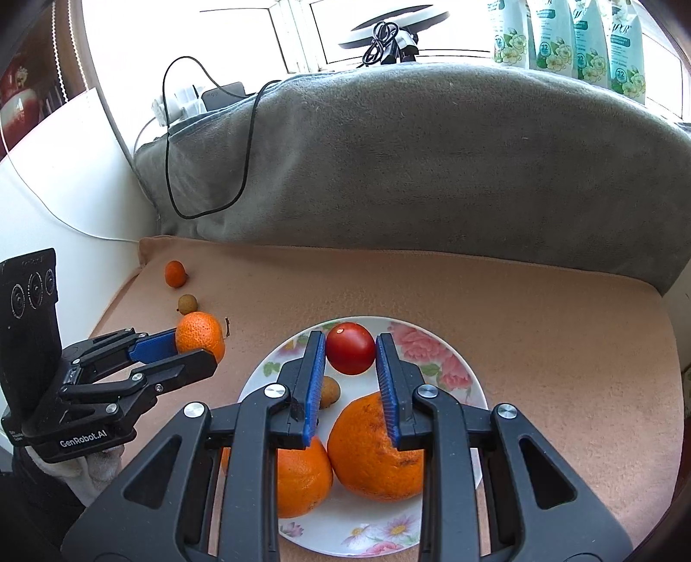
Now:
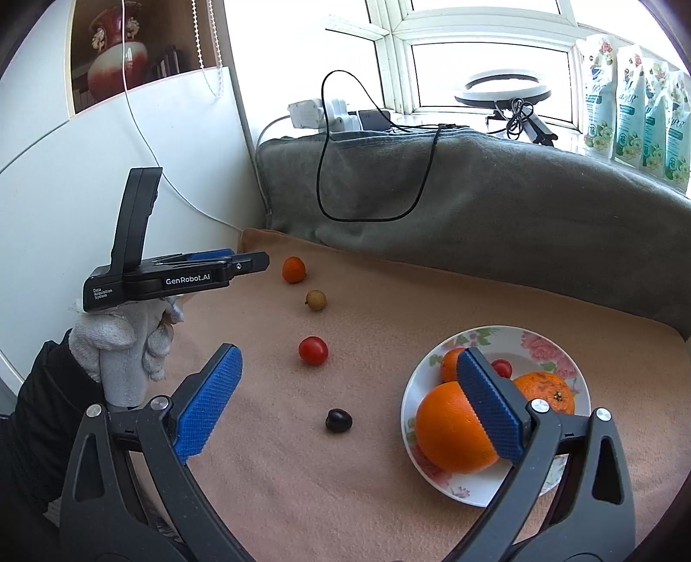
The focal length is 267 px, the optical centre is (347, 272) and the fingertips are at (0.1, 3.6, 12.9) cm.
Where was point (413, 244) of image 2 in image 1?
[261, 226]
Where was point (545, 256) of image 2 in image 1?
[424, 210]
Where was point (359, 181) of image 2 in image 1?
[201, 170]
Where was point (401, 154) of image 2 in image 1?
[227, 130]
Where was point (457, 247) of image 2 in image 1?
[303, 220]
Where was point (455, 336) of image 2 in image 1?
[307, 329]
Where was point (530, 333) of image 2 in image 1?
[400, 324]
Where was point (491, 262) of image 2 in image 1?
[353, 229]
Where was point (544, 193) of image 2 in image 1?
[393, 126]
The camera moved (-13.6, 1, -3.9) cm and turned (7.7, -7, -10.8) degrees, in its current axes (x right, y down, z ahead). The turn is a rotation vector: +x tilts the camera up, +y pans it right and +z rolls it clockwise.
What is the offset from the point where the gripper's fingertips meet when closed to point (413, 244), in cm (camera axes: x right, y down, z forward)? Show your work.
In image 1: (261, 226)
Lens distortion: small
Corrected for the turn = (261, 226) rotated by (-7.7, 7, 10.8) degrees = (303, 251)
Disparity in x = 303 - 413 = -110 px
Pixels from centre = 303 - 347 = -44 px
Depth = (focal length * move right - pixels from centre * move ahead) / disparity = (267 * (-13.6) - (-44) * (-3.9)) / (-110) = (-3631.2 - 171.6) / (-110) = -3802.8 / (-110) = 34.6 cm
Right of the camera ≈ 8.8 cm
Down from the camera ≈ -3.8 cm
From the fingertips = (right, down, depth) - fingertips = (8.8, -3.8, 34.6) - (0.1, 3.6, 12.9) = (8.7, -7.4, 21.7) cm
If I closed now, would that point be between the fingertips? no
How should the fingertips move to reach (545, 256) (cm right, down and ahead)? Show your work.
In image 1: (424, 210)
Lens distortion: too large to triangulate
Depth by eye ≈ 25.1 cm
Right of the camera ≈ 23.5 cm
Down from the camera ≈ -2.0 cm
From the fingertips = (right, down, depth) - fingertips = (23.5, -2.0, 25.1) - (0.1, 3.6, 12.9) = (23.4, -5.6, 12.2) cm
If I closed now, would that point be between the fingertips? no
